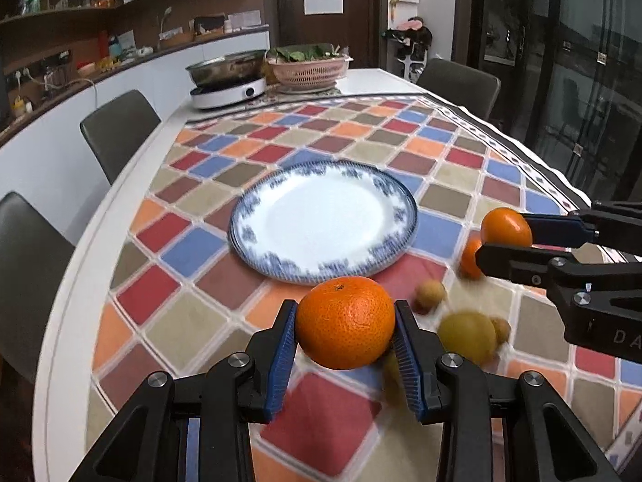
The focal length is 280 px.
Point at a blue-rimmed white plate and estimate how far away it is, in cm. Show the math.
Position in the image: (322, 218)
Opposite edges: (229, 231), (417, 212)
Apparent size = sqrt((417 - 229)^2 + (231 - 212)^2) = 189 px
Actual size: about 21.3 cm
Depth = focal length * actual size / apparent size = 280 * 21.3 / 189 = 31.6 cm
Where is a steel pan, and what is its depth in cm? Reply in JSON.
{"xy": [227, 78], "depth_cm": 66.5}
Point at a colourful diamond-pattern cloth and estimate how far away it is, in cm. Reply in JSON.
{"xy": [211, 324], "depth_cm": 22.5}
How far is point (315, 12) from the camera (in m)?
1.774
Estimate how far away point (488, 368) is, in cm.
19.0
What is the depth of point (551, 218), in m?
0.129
